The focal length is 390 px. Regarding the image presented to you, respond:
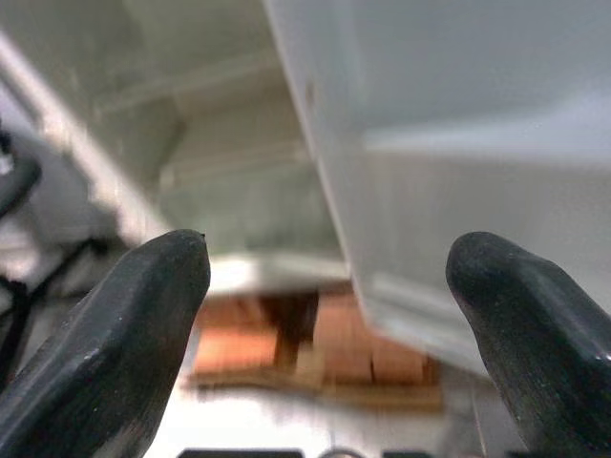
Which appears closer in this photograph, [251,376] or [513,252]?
[513,252]

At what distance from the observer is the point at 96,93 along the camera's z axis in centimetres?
66.7

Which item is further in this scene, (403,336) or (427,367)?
(427,367)

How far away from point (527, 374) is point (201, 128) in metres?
0.856

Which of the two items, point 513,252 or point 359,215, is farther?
point 359,215

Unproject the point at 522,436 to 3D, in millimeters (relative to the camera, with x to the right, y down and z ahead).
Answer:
(41, 40, 75)

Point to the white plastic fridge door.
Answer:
(459,123)

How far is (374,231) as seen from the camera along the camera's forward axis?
48.5cm

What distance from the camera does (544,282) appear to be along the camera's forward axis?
70mm

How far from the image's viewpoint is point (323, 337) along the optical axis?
760mm

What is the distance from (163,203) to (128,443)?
30.25 inches

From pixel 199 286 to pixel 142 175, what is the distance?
73.3 centimetres

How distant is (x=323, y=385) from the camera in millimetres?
839

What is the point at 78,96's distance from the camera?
0.628m

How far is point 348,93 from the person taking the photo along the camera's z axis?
0.406 meters

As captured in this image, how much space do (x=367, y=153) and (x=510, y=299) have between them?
0.337 meters

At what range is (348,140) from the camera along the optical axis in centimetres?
40.1

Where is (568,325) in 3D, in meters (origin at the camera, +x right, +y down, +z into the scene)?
(0.042, 0.016, 0.062)
